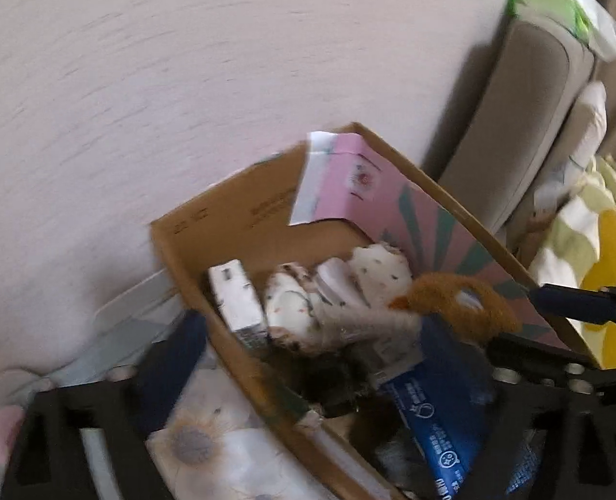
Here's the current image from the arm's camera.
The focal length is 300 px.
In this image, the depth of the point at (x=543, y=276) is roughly 34.4 centimetres.
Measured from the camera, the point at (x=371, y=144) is 18.7 centimetres away.
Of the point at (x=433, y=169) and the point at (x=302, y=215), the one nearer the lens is the point at (x=302, y=215).
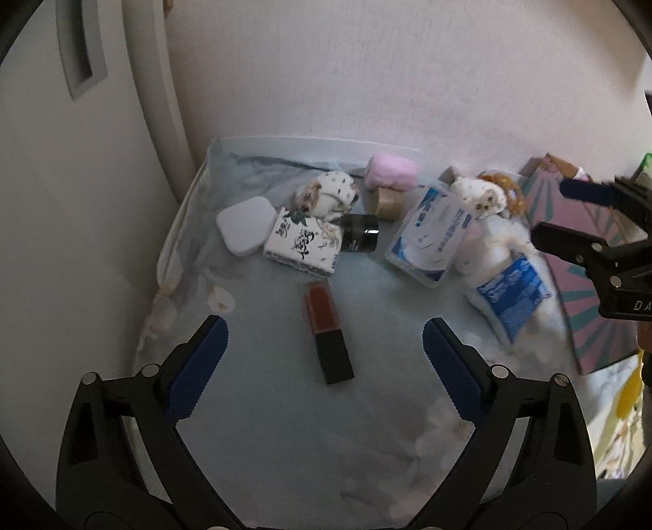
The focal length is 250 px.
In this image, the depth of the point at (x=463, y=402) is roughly 6.6 centimetres.
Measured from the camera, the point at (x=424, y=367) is 20.0 centimetres away.
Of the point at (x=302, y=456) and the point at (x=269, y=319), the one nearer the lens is the point at (x=302, y=456).
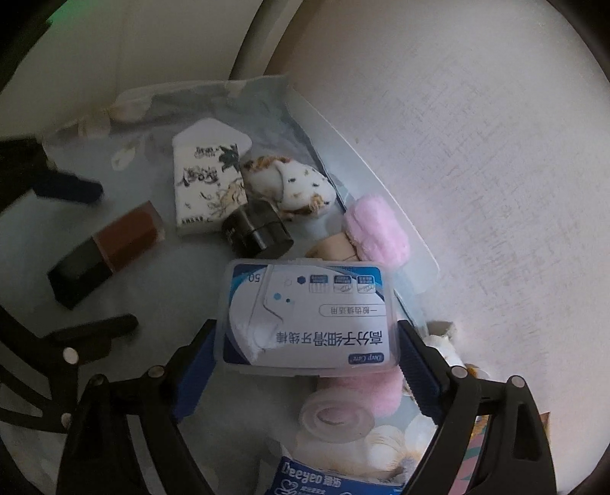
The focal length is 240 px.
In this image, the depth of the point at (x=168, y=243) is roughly 12.6 centimetres.
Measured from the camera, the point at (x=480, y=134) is 10.8 centimetres away.
